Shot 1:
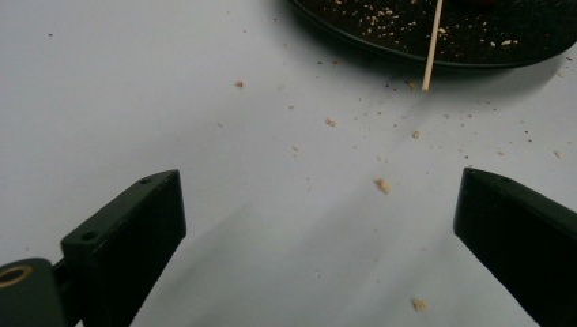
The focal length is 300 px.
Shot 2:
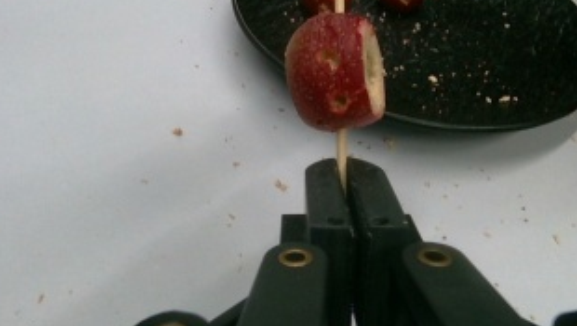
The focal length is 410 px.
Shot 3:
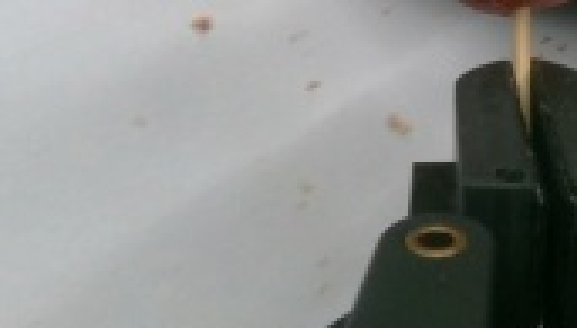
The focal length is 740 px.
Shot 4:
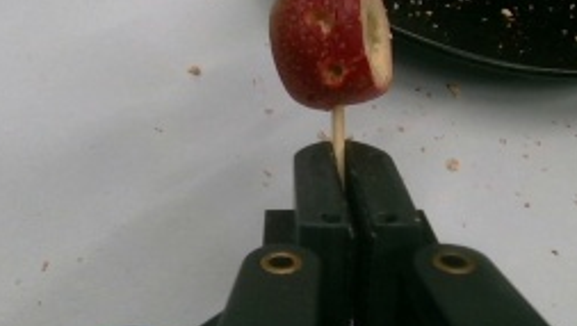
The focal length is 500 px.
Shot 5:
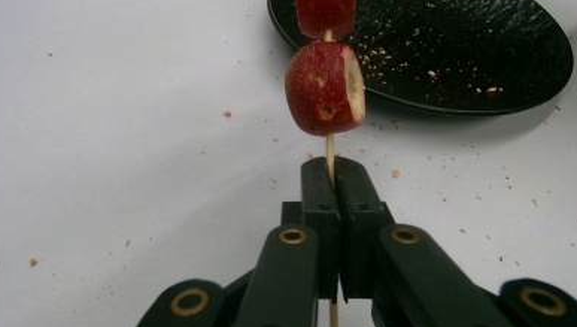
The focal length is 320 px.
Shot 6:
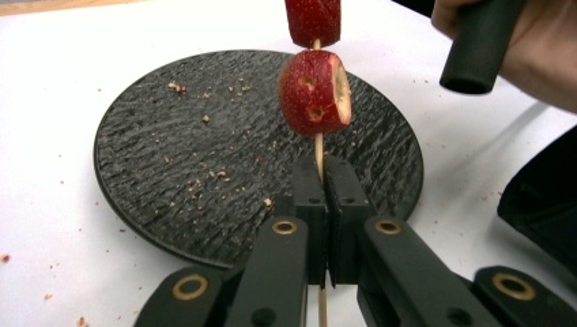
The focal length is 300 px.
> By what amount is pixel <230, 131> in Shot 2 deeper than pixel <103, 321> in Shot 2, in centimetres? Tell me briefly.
5.7cm, approximately.
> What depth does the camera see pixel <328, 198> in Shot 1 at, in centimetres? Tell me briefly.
Somewhere near 13.0cm.
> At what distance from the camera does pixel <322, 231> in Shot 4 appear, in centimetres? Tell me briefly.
I'd estimate 7.8cm.
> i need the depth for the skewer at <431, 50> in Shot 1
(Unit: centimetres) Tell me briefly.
The depth is 14.5cm.
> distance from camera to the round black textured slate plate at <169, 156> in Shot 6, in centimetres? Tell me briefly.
That's 18.2cm.
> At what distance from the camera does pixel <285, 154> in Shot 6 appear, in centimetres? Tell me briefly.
Somewhere near 20.2cm.
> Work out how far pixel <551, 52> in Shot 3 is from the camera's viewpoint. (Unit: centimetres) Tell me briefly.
Looks like 17.0cm.
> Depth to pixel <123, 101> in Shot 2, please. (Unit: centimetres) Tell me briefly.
Its depth is about 19.6cm.
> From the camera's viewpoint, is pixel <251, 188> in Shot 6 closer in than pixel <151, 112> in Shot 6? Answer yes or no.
Yes.
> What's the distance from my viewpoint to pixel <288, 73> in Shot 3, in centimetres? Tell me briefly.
Pixel <288, 73> in Shot 3 sits about 17.3cm away.
